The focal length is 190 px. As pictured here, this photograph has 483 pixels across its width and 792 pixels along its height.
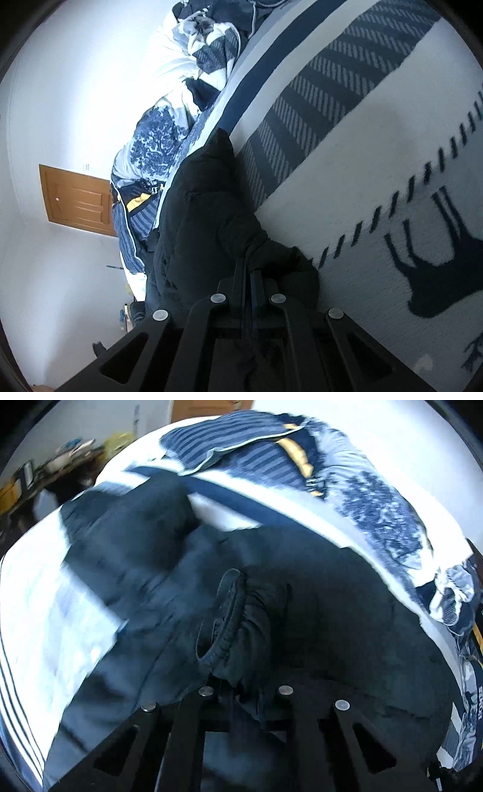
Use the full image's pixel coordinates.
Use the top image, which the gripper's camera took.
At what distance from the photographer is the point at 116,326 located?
1.44m

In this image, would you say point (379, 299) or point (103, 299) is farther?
point (103, 299)

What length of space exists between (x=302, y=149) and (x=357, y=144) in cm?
5.0

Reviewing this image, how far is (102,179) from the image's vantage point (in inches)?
63.64

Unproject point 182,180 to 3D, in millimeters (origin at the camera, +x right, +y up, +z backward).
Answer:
(-64, 34, -185)

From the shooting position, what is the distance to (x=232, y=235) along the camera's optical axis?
0.14m

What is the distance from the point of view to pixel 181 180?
18.7 cm

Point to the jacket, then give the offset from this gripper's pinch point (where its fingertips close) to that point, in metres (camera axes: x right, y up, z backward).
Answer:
(206,217), offset (-0.033, 0.033, -0.022)

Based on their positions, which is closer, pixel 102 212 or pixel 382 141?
pixel 382 141

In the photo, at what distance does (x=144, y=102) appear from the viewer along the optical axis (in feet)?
1.54

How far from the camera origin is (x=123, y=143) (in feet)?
4.77

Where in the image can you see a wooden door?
(78, 202)

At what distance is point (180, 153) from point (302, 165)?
0.55 m

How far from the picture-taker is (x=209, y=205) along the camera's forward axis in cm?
15.6

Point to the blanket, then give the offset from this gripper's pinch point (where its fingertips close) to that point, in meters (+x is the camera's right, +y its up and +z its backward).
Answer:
[377,150], offset (0.078, 0.073, 0.044)

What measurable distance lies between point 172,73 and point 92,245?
2.58 m

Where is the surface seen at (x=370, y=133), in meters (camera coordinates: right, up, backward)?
(0.080, 0.050, -0.090)

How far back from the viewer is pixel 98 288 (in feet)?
5.24
